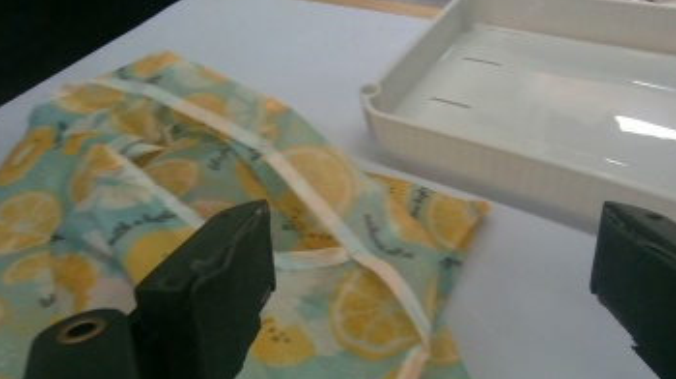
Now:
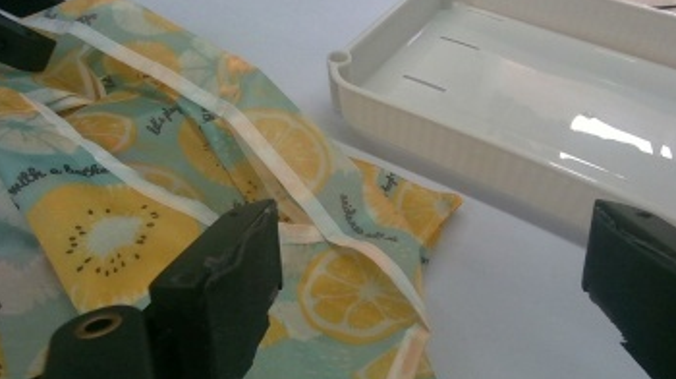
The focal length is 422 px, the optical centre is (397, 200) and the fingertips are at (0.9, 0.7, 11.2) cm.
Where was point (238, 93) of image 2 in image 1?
[275, 132]
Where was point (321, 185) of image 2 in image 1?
[347, 209]
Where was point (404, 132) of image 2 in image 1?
[433, 150]
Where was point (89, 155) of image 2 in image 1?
[161, 203]
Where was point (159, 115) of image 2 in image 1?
[217, 155]
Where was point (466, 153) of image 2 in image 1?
[491, 164]
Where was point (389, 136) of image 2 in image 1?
[420, 155]
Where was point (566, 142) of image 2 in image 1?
[591, 142]
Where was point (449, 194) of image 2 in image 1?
[476, 201]
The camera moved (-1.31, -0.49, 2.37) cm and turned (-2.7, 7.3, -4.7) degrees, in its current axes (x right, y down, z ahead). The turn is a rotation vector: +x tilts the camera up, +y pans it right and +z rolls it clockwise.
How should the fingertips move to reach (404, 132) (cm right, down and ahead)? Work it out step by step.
Same point in image 1: (433, 150)
Lens distortion: small
With the camera's turn undone = (433, 150) rotated by (2.7, -7.3, 4.7) degrees = (384, 131)
Disparity in x = 384 - 404 = -20 px
Pixels from centre = 384 - 397 = -13 px
Depth = (focal length × move right - pixels from centre × move ahead) / disparity = (422 × (-1.31) - (-13) × 2.37) / (-20) = (-552.82 - (-30.81)) / (-20) = -522.01 / (-20) = 26.1 cm
Right of the camera = (x - centre x) × depth / focal length = (404 - 397) × 26.1 / 422 = 0.4 cm
Down from the camera = (y - centre y) × depth / focal length = (132 - 200) × 26.1 / 422 = -4.2 cm
From the fingertips = (right, down, depth) - fingertips = (0.4, -4.2, 26.1) - (0.9, 0.7, 11.2) = (-0.5, -4.9, 14.9) cm
Between the fingers? no
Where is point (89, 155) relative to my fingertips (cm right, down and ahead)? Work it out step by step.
Same point in image 1: (161, 203)
Lens distortion: small
With the camera's turn undone = (161, 203) rotated by (2.7, -7.3, 4.7) degrees = (86, 159)
Disparity in y = 159 - 155 = 4 px, too small to triangulate
Depth ≈ 17.3 cm
Right of the camera ≈ -12.8 cm
Down from the camera ≈ -1.9 cm
From the fingertips = (right, down, depth) - fingertips = (-12.8, -1.9, 17.3) - (0.9, 0.7, 11.2) = (-13.7, -2.6, 6.1) cm
Between the fingers? no
